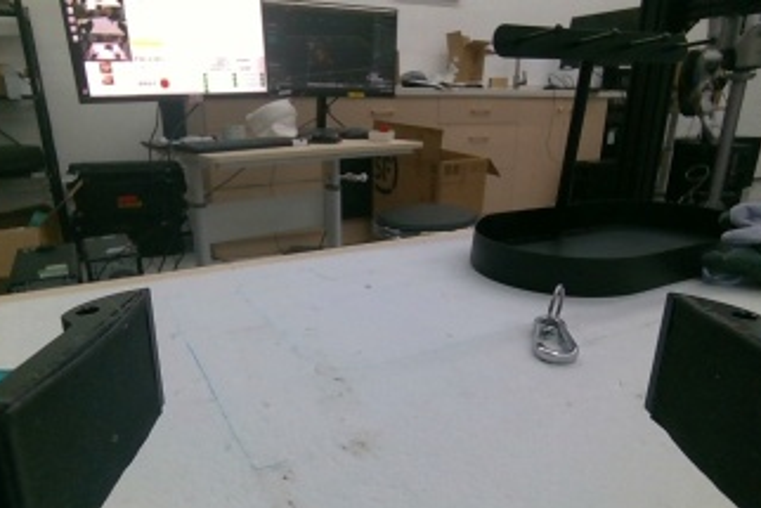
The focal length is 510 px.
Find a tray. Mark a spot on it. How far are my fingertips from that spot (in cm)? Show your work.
Where the fingertips would meet: at (396, 317), depth ≈ 11.4 cm
Tray: at (594, 242), depth ≈ 51.2 cm
Ahead = object depth − fingertip depth = 51.2 − 11.4 = 39.8 cm
Right of the fingertips ≈ 23.3 cm
Down from the fingertips ≈ -4.9 cm
Distance = √(ahead² + right² + down²) = √(39.8² + 23.3² + (-4.9)²) = 46.4 cm
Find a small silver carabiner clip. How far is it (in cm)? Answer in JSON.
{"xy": [556, 348], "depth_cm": 29.5}
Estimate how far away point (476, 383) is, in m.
0.263
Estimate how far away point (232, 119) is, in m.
1.966
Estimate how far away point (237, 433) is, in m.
0.227
